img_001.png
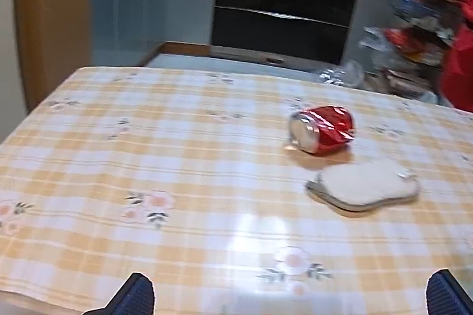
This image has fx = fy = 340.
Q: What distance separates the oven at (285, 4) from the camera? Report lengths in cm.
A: about 197.5 centimeters
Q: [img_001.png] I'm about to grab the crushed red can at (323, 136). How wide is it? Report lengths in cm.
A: about 10.4 centimeters
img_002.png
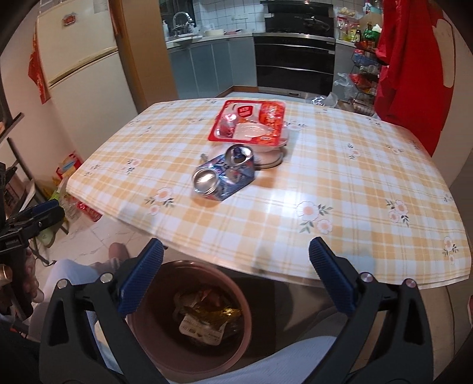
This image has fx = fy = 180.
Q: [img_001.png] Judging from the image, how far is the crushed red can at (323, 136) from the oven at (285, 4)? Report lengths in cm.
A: about 182.0 centimeters
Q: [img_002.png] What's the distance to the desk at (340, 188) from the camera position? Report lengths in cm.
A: about 30.3 centimeters
